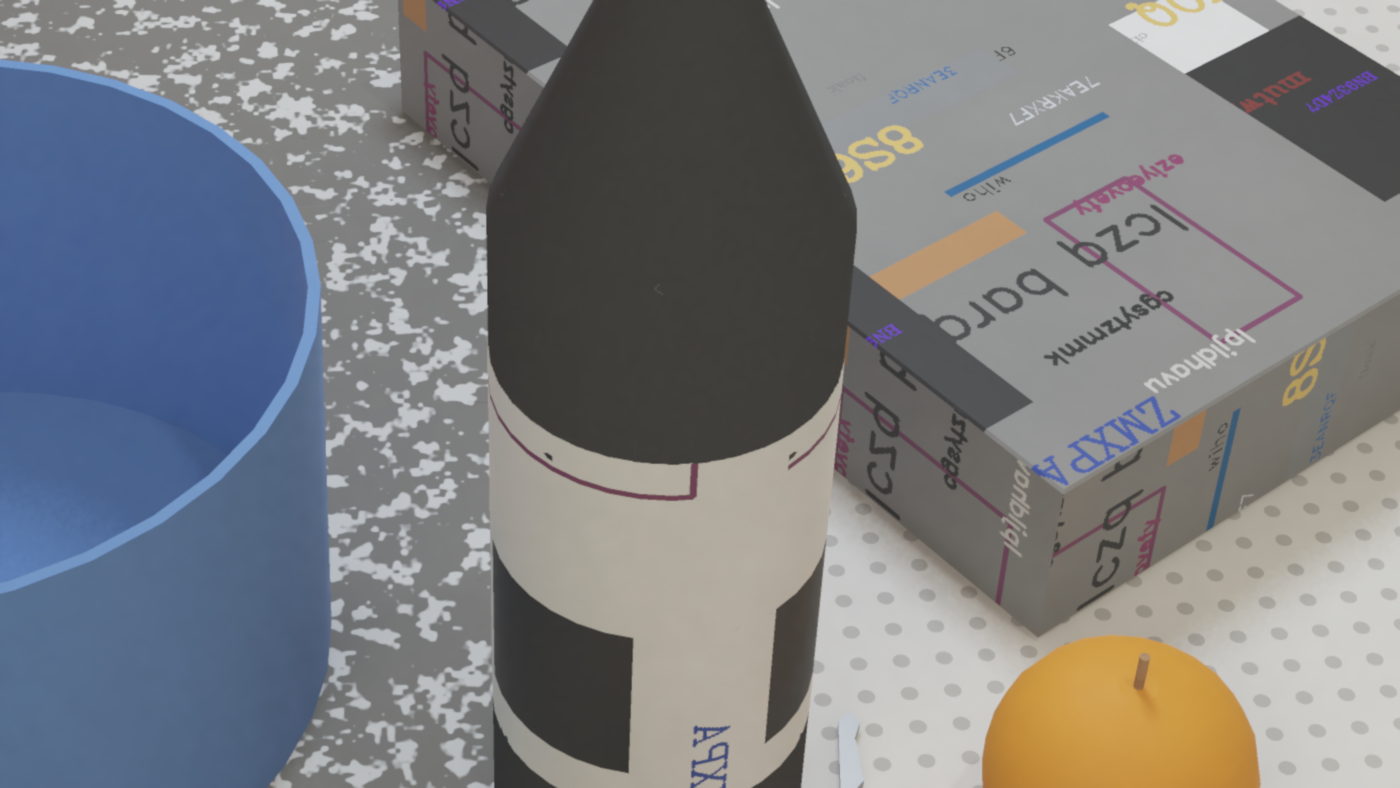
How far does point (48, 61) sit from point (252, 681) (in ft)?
1.077

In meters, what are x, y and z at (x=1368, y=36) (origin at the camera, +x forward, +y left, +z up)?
(0.955, -0.230, 0.123)

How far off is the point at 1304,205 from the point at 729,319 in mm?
305

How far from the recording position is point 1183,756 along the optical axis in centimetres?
63.6

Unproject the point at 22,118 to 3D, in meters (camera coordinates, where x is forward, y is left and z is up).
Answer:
(0.724, 0.177, 0.072)

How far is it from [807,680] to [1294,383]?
18.8 cm

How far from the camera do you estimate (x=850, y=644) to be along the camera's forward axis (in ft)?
2.407

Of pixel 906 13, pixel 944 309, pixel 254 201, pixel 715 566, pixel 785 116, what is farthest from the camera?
pixel 906 13

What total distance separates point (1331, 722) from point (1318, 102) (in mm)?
206

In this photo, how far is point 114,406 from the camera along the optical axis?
0.784 m

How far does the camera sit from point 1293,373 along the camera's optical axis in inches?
29.50

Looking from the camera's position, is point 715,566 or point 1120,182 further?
point 1120,182

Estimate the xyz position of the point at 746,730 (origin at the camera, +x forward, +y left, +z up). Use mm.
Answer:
(627, -11, -76)

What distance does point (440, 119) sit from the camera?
0.880 metres

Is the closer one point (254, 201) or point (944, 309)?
point (254, 201)

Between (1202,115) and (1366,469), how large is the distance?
0.116 meters

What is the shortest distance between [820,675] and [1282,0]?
366mm

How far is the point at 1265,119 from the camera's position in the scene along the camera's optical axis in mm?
823

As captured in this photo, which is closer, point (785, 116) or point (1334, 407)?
point (785, 116)

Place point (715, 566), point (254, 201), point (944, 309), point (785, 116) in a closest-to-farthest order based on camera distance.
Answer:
point (785, 116), point (715, 566), point (254, 201), point (944, 309)

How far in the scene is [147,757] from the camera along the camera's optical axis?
2.090 feet

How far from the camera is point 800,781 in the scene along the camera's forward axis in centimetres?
67.6

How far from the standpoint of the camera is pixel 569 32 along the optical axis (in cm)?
84.1
